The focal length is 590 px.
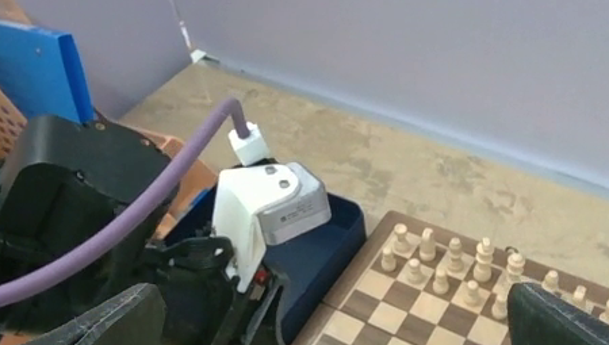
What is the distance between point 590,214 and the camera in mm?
643

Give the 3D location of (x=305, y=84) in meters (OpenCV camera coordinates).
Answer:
(0.002, -0.130, 0.902)

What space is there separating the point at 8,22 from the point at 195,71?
326 mm

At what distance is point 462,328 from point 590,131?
28.4 cm

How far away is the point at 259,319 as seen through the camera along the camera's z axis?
0.341 m

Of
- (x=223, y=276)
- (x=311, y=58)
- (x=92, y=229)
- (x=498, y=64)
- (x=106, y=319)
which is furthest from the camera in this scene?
(x=311, y=58)

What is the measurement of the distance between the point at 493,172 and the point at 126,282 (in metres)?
0.537

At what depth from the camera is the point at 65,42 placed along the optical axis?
2.205 feet

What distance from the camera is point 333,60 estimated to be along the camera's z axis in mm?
841

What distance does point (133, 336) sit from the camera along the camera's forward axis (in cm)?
12.6

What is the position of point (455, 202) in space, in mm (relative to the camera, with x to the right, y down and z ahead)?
(180, 36, 691)

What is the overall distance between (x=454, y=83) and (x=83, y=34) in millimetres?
529

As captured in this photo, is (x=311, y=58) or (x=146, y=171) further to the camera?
(x=311, y=58)

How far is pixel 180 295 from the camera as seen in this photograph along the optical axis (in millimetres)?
317

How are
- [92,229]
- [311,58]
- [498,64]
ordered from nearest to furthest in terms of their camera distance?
[92,229] → [498,64] → [311,58]

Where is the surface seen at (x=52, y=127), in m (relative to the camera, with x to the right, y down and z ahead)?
(-0.109, -0.019, 0.263)

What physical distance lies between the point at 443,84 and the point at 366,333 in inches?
13.71

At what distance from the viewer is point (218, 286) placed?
1.076ft

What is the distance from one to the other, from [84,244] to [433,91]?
59.2 centimetres

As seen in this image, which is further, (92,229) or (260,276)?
(260,276)

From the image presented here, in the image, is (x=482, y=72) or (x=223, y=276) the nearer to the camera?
(x=223, y=276)

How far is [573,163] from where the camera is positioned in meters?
0.691

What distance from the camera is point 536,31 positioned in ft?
2.048
